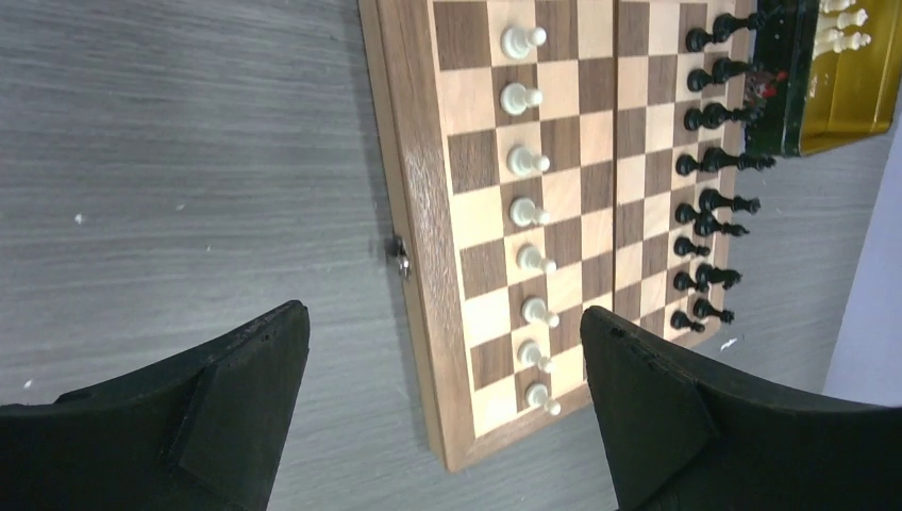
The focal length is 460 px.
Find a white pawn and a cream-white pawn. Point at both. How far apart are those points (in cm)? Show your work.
White pawn: at (521, 39), depth: about 23.3 cm
Cream-white pawn: at (536, 393), depth: about 30.3 cm
Gap in the image plane: about 20.1 cm
Depth gap = 30.3 - 23.3 = 7.0 cm
Total distance = sqrt(gap in the image plane^2 + depth gap^2) = sqrt(20.1^2 + 7.0^2) = 21.3 cm
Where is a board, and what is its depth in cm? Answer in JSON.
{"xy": [443, 69], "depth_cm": 22.4}
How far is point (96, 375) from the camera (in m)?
0.202
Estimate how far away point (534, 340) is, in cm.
29.7
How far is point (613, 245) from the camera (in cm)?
31.4
